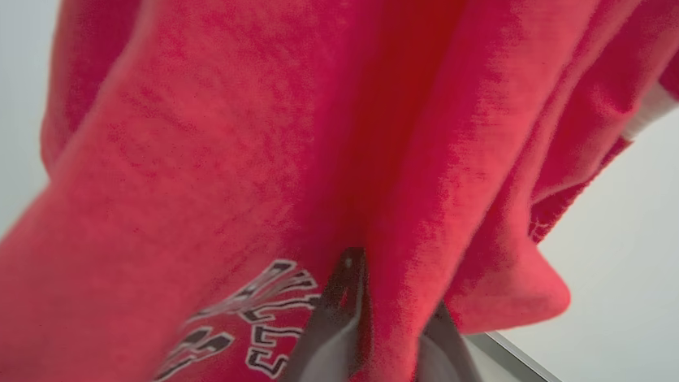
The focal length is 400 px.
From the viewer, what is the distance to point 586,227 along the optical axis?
55.2cm

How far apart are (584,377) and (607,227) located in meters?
0.269

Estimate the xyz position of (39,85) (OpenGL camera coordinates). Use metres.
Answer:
(-0.368, 0.128, -0.514)

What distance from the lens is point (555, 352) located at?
63.0 cm

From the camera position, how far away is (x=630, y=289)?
53.2 centimetres

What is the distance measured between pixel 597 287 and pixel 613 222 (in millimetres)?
107

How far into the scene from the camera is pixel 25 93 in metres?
0.507

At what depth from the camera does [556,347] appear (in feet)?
2.053

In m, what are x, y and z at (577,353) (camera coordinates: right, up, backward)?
(0.390, -0.265, -0.606)

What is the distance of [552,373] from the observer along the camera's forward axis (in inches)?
25.23

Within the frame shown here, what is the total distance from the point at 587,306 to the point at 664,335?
0.105m

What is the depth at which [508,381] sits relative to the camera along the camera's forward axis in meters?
0.703

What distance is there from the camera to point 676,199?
47.4 centimetres

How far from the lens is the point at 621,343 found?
1.826 feet

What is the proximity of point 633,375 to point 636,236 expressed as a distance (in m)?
0.231

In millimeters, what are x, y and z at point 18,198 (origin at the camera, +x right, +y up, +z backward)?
(-442, -11, -566)
